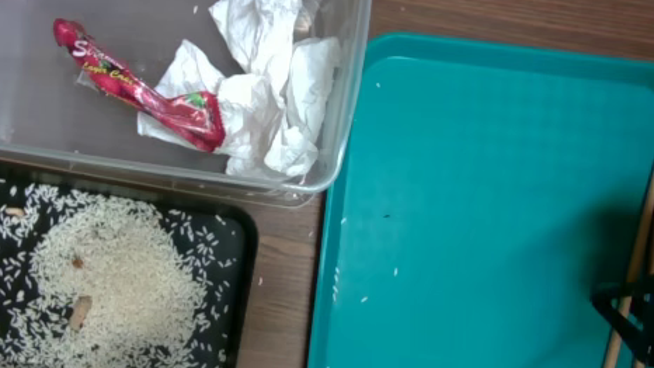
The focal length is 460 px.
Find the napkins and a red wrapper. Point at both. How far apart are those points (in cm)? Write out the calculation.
Napkins: pixel (264, 87), depth: about 33.4 cm
Red wrapper: pixel (145, 94), depth: about 33.2 cm
Difference in the image plane: about 8.7 cm
Depth difference = 33.4 - 33.2 = 0.2 cm
Total distance = sqrt(difference in the image plane^2 + depth difference^2) = sqrt(8.7^2 + 0.2^2) = 8.7 cm
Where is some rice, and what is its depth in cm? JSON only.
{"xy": [108, 294], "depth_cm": 37.5}
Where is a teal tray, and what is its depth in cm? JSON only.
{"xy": [475, 243], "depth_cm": 38.5}
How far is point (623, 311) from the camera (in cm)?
38.0
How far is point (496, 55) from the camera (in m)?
0.374
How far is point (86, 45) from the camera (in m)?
0.319
